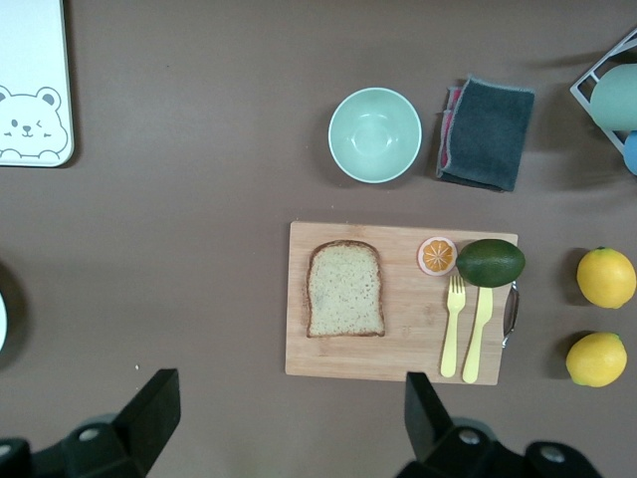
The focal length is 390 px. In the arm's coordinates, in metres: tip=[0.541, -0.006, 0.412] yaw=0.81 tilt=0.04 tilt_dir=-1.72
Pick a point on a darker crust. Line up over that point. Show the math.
Darker crust: at (348, 243)
Going straight down, the gripper lands at: (319, 243)
Error right in the picture ≈ 0.042 m
Error up in the picture ≈ 0.000 m
Picture right, in the arm's axes = (cos(yaw), sin(yaw)) = (cos(0.81), sin(0.81)) = (0.689, 0.724)
Picture up, in the arm's axes = (-sin(yaw), cos(yaw)) = (-0.724, 0.689)
Move = error right * picture right + error up * picture up = 0.042 * (0.689, 0.724) + 0.000 * (-0.724, 0.689) = (0.029, 0.030) m
Target = tip + move = (0.541, -0.006) + (0.029, 0.030) = (0.570, 0.024) m
Distance to move = sqrt(0.029^2 + 0.030^2) = 0.042 m
Lined up before the move (within 0.02 m)? 0.042 >= 0.02, so no
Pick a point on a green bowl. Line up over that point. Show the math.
Green bowl: at (374, 136)
Going straight down, the gripper lands at: (319, 243)
Error right in the picture ≈ 0.079 m
Error up in the picture ≈ 0.149 m
Picture right, in the arm's axes = (cos(yaw), sin(yaw)) = (cos(0.81), sin(0.81)) = (0.689, 0.724)
Picture up, in the arm's axes = (-sin(yaw), cos(yaw)) = (-0.724, 0.689)
Move = error right * picture right + error up * picture up = 0.079 * (0.689, 0.724) + 0.149 * (-0.724, 0.689) = (-0.053, 0.160) m
Target = tip + move = (0.541, -0.006) + (-0.053, 0.160) = (0.488, 0.154) m
Distance to move = sqrt((-0.053)^2 + 0.160^2) = 0.169 m
Lined up before the move (within 0.02 m)? 0.169 >= 0.02, so no
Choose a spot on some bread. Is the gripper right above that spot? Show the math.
Bread: at (343, 273)
Going straight down, the gripper lands at: (319, 243)
Error right in the picture ≈ 0.034 m
Error up in the picture ≈ -0.045 m
Picture right, in the arm's axes = (cos(yaw), sin(yaw)) = (cos(0.81), sin(0.81)) = (0.689, 0.724)
Picture up, in the arm's axes = (-sin(yaw), cos(yaw)) = (-0.724, 0.689)
Move = error right * picture right + error up * picture up = 0.034 * (0.689, 0.724) + (-0.045) * (-0.724, 0.689) = (0.056, -0.006) m
Target = tip + move = (0.541, -0.006) + (0.056, -0.006) = (0.597, -0.012) m
Distance to move = sqrt(0.056^2 + (-0.006)^2) = 0.056 m
Lined up (within 0.02 m)? 0.056 >= 0.02, so no
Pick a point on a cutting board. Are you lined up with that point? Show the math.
Cutting board: at (414, 296)
Going straight down, the gripper lands at: (319, 243)
Error right in the picture ≈ 0.139 m
Error up in the picture ≈ -0.082 m
Picture right, in the arm's axes = (cos(yaw), sin(yaw)) = (cos(0.81), sin(0.81)) = (0.689, 0.724)
Picture up, in the arm's axes = (-sin(yaw), cos(yaw)) = (-0.724, 0.689)
Move = error right * picture right + error up * picture up = 0.139 * (0.689, 0.724) + (-0.082) * (-0.724, 0.689) = (0.155, 0.044) m
Target = tip + move = (0.541, -0.006) + (0.155, 0.044) = (0.696, 0.038) m
Distance to move = sqrt(0.155^2 + 0.044^2) = 0.161 m
Lined up (within 0.02 m)? 0.161 >= 0.02, so no
